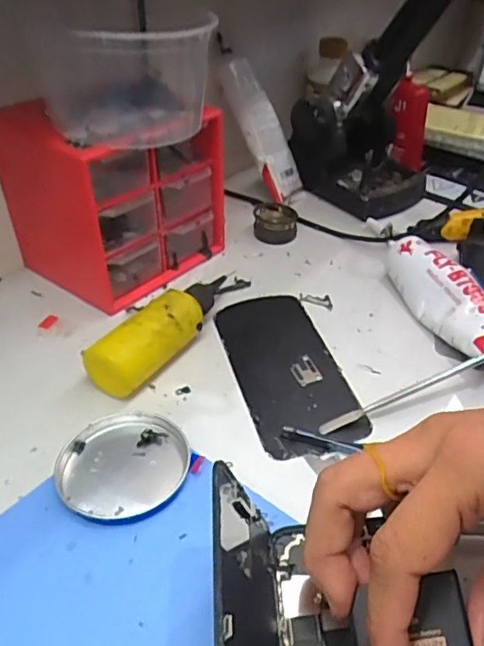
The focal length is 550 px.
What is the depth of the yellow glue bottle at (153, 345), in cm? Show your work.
Edges: (90, 381), (225, 279)
True span ≈ 11.3 cm
Span in the image = √((225 − 90)² + (381 − 279)²) = 169 px
Depth = focal length × true span / span in the image = 550 × 11.3 / 169 = 36.8 cm
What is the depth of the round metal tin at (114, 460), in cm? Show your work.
Edges: (54, 467), (189, 467)
True span ≈ 7.2 cm
Span in the image = 189 − 54 = 135 px
Depth = focal length × true span / span in the image = 550 × 7.2 / 135 = 29.3 cm
